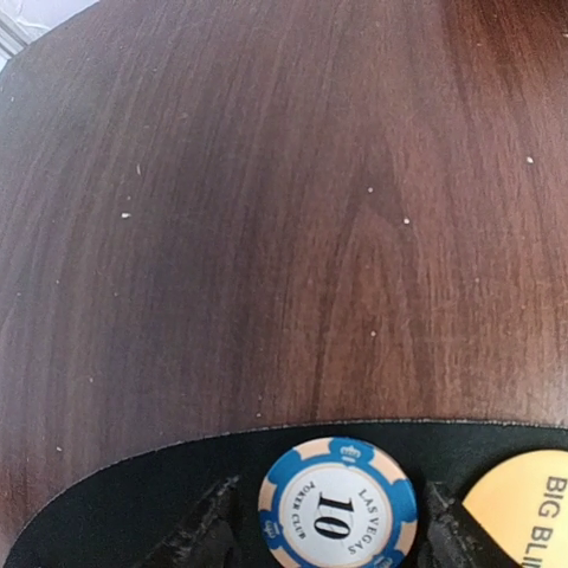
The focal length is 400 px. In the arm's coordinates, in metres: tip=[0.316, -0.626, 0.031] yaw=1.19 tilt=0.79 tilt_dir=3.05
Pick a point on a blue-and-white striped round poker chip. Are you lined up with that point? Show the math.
Blue-and-white striped round poker chip: at (336, 499)
Where the gripper would land, going straight down: (329, 502)
Error right in the image ≈ 0.004 m
Error up in the image ≈ 0.001 m
Image right, in the arm's axes = (cos(yaw), sin(yaw)) = (cos(1.19), sin(1.19)) = (0.372, 0.928)
Image up, in the arm's axes = (-sin(yaw), cos(yaw)) = (-0.928, 0.372)
Move = error right × image right + error up × image up = 0.004 × (0.372, 0.928) + 0.001 × (-0.928, 0.372) = (0.001, 0.004) m
New position = tip + move = (0.316, -0.626) + (0.001, 0.004) = (0.317, -0.622) m
Length of the move = √(0.001² + 0.004²) = 0.004 m
Lined up (within 0.02 m)? 0.004 < 0.02, so yes
